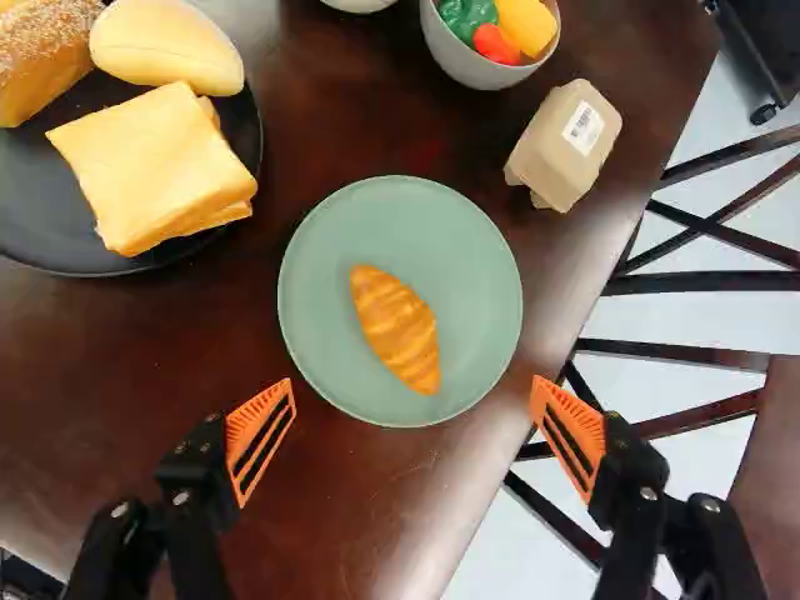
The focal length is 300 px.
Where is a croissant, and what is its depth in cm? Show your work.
Location: (396, 329)
Edges: (383, 271), (415, 391)
Size in pixels = √((415 - 383)² + (391 - 271)²) = 124 px
Physical size ≈ 11.9 cm
Distance = focal length × physical size / size in pixels = 300 × 11.9 / 124 = 28.8 cm
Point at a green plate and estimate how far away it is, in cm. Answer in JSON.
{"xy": [473, 280], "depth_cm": 33.2}
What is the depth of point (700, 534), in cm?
9.1
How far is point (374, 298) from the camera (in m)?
0.272
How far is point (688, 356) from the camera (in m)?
0.472
